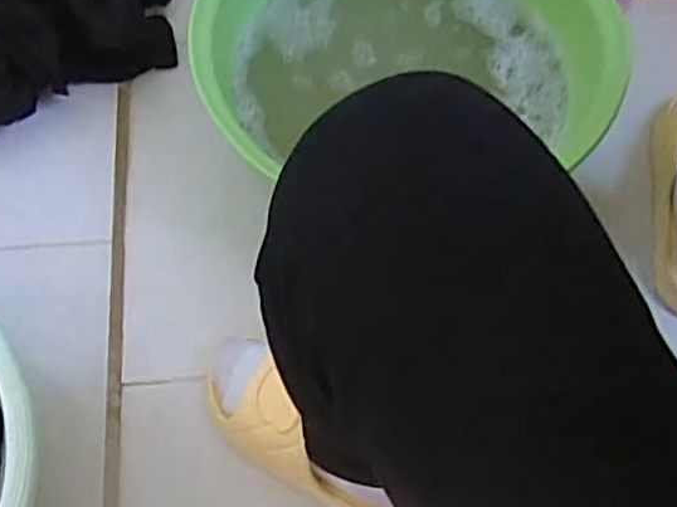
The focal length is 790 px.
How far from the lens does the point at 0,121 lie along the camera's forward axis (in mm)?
767

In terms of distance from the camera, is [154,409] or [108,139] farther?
[108,139]

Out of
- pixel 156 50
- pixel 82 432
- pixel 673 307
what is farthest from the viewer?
pixel 156 50

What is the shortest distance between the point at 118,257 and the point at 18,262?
93mm

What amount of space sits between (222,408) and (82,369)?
13.1 centimetres

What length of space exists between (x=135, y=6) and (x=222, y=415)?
17.38 inches

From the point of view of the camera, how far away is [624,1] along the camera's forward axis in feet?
2.968

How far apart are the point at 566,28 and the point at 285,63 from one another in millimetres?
288

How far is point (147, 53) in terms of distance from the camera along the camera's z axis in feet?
2.712

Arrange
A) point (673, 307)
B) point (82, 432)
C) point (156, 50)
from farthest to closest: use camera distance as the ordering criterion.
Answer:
1. point (156, 50)
2. point (673, 307)
3. point (82, 432)

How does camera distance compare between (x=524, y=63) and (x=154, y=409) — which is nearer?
(x=154, y=409)

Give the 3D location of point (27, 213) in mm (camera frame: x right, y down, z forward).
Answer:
(-306, -40, 753)

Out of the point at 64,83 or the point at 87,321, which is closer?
the point at 87,321

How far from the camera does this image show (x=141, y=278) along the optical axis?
29.59 inches

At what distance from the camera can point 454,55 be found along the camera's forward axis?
82.1cm

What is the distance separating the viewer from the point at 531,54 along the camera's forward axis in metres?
0.788

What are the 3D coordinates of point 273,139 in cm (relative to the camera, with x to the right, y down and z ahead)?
(-6.5, -11.3, 78.4)

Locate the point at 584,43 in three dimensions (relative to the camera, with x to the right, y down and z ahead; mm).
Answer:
(247, -212, 834)

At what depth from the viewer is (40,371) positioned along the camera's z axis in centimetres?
67.4

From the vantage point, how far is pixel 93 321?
28.03 inches

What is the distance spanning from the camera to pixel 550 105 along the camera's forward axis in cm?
78.2

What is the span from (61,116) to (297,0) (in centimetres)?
26.7

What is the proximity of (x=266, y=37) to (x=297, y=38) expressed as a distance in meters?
0.034
